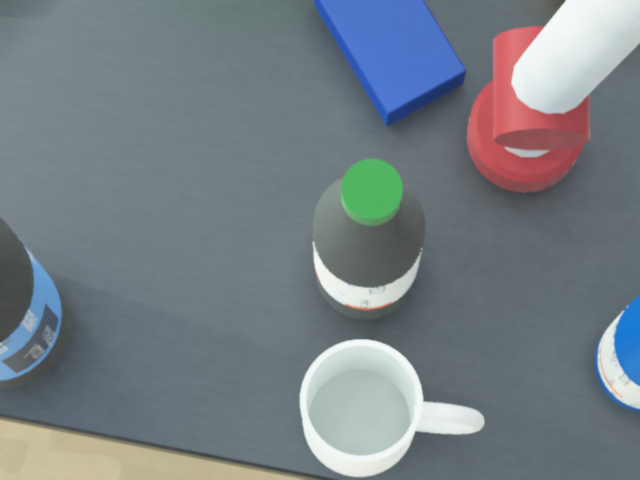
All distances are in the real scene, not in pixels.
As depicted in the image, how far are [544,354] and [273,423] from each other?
0.17 meters

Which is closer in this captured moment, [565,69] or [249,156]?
[565,69]

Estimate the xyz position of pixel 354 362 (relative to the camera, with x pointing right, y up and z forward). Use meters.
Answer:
(0.020, -0.070, 1.203)

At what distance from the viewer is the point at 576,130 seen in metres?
1.13

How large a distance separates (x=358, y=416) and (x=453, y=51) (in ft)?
0.73

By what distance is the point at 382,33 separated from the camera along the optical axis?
4.083 ft

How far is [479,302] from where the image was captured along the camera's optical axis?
1246mm

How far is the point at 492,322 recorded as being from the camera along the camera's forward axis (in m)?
1.24

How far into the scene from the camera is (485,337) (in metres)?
1.24

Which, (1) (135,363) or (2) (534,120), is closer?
(2) (534,120)

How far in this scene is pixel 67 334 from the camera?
4.064ft

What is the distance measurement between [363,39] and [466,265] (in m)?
0.15

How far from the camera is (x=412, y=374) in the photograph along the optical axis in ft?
3.71

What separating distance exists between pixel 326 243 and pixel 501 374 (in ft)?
0.62

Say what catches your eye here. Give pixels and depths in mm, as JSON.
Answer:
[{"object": "mug", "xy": [370, 408], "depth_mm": 1231}]

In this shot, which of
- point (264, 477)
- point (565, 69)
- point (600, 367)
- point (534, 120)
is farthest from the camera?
point (264, 477)

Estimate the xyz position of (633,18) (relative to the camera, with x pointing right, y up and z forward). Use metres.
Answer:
(0.142, 0.100, 0.950)

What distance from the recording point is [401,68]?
124.1 centimetres
